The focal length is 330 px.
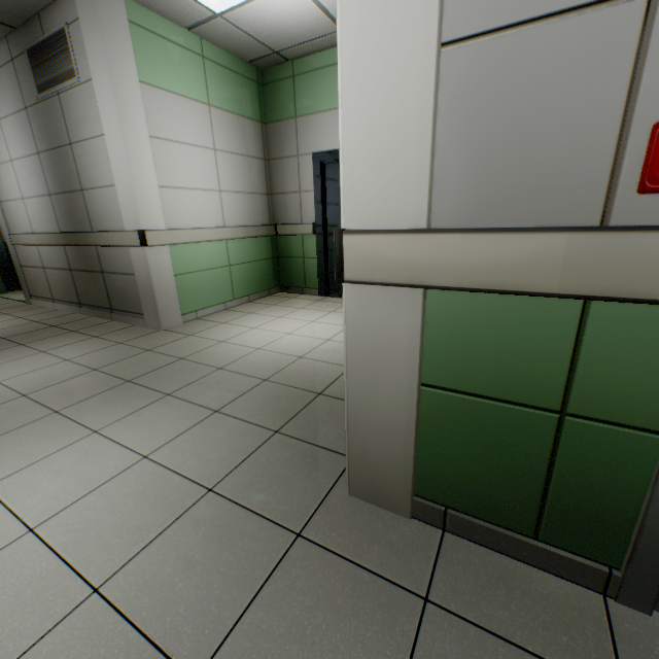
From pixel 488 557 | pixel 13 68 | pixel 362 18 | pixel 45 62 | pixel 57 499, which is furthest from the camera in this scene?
pixel 13 68

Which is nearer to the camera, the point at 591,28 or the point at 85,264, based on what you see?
the point at 591,28

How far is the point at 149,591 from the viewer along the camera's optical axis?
1.12 metres

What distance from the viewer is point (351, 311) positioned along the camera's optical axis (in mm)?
1209

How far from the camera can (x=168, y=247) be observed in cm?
387

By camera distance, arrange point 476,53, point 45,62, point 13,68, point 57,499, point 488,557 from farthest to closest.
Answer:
point 13,68
point 45,62
point 57,499
point 488,557
point 476,53

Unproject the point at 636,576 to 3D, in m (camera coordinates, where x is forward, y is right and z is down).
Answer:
(0.99, 0.93, 0.74)

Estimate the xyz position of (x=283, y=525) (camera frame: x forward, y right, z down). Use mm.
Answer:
(1351, -188, 804)

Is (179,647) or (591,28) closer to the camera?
(591,28)

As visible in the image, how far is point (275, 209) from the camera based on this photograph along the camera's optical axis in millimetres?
5402

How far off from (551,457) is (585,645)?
1.68 ft

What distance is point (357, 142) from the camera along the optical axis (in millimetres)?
1023

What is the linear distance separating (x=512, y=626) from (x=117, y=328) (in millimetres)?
4483

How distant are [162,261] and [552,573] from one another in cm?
415

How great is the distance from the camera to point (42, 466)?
1734 millimetres

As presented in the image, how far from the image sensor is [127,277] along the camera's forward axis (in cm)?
400

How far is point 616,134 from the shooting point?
2.50 ft

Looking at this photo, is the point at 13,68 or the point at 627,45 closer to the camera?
the point at 627,45

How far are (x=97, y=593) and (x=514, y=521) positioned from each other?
1464 mm

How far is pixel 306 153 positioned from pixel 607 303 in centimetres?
485

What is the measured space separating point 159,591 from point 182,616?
14 centimetres

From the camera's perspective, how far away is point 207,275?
444cm

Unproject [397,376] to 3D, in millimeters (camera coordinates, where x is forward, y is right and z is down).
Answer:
(1192, 248, 170)
